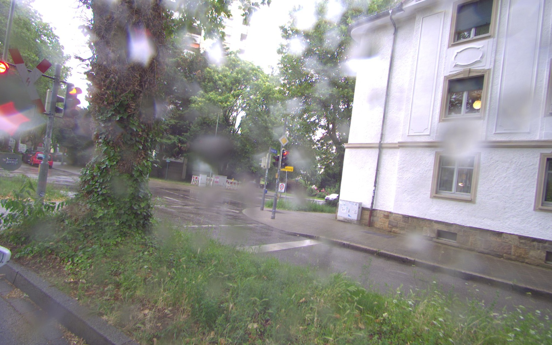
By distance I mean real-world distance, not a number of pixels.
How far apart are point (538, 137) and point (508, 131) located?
2.68 feet

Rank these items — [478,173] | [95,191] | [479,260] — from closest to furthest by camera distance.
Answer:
[95,191]
[479,260]
[478,173]

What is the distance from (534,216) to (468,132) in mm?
3419

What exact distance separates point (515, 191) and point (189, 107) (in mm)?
32637

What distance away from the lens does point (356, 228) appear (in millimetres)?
12656

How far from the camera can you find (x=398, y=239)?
10.9 meters

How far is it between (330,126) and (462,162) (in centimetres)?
1433

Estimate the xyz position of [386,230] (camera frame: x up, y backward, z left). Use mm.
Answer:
(-2192, -12877, -4951)

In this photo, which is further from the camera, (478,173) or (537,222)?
(478,173)

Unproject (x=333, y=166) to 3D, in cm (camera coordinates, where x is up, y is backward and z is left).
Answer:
(104, -2261, -451)

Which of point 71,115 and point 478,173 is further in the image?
point 478,173

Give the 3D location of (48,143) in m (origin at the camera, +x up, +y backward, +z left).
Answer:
(0.87, -6.85, 5.52)

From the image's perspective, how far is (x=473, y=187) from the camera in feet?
34.1

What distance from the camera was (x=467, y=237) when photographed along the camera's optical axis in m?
10.3

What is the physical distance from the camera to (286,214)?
15265mm

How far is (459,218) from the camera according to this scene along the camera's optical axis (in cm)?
1067

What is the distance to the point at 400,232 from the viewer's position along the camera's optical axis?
12.1 metres

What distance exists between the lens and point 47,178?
690 cm

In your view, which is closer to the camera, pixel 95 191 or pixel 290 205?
pixel 95 191

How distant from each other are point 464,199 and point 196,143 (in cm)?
2829

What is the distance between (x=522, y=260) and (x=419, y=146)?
201 inches

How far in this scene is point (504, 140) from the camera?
32.5 feet

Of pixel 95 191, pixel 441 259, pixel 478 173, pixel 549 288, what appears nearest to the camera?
pixel 95 191
